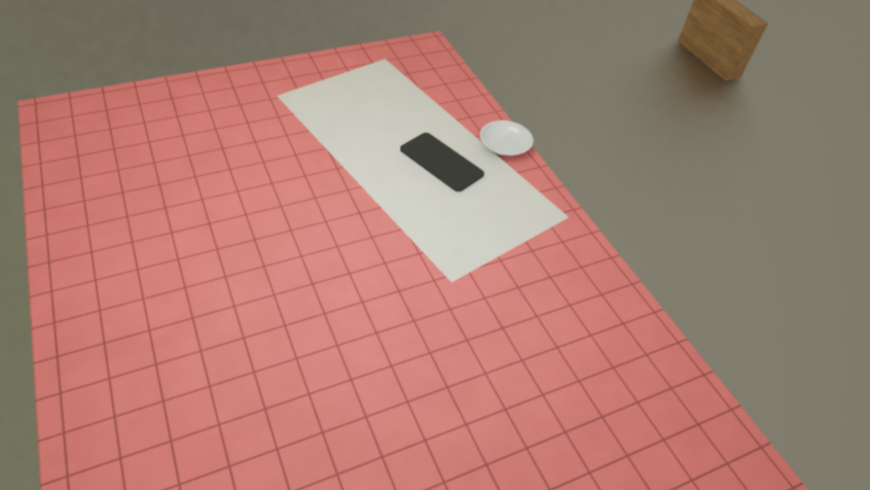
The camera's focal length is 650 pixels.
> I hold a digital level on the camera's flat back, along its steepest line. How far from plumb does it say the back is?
48°
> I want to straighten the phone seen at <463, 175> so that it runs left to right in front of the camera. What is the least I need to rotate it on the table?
45°
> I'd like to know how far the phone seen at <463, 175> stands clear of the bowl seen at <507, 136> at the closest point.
41 mm
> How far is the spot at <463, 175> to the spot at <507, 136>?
145 mm
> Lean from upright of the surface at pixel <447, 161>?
90°
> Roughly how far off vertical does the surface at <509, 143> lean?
90°
